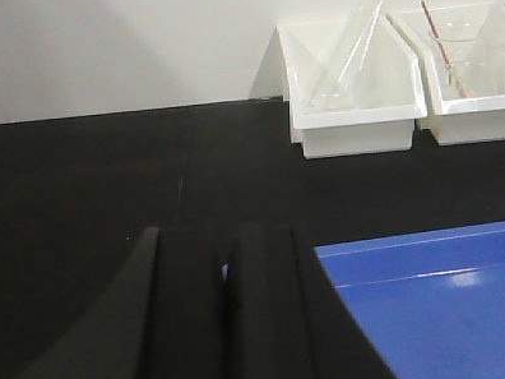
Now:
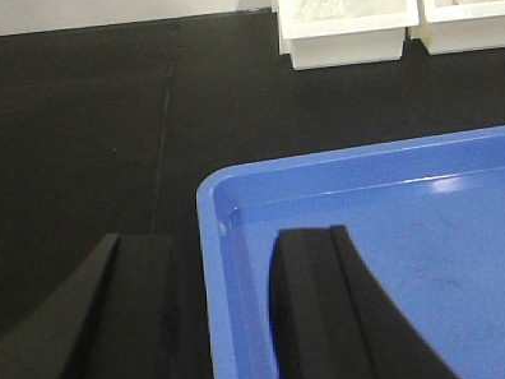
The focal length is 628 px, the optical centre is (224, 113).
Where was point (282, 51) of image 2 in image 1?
[293, 140]
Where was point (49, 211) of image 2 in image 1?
[62, 301]
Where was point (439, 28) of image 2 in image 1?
[447, 120]
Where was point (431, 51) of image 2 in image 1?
[441, 142]
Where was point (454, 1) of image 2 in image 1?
[461, 94]
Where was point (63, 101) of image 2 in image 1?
[78, 188]
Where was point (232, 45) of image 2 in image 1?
[245, 133]
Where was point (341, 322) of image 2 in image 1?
on the gripper
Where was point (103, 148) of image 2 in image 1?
[118, 237]
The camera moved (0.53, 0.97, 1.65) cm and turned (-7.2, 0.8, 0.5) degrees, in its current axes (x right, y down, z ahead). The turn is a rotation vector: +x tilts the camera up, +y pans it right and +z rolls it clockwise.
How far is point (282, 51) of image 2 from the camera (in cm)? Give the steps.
Same point in image 1: (293, 140)
Lens distortion: small
With the camera's turn undone = (293, 140) rotated by (7.2, -0.8, -0.5) degrees = (284, 60)
Disparity in y = 60 - 51 = 9 px, too small to triangulate
Depth ≈ 79.6 cm
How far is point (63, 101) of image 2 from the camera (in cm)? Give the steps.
Same point in image 1: (78, 188)
Lens distortion: small
With the camera's turn undone = (78, 188) rotated by (7.2, -0.8, -0.5) degrees = (70, 110)
Disparity in y = 110 - 101 = 9 px, too small to triangulate
Depth ≈ 75.4 cm
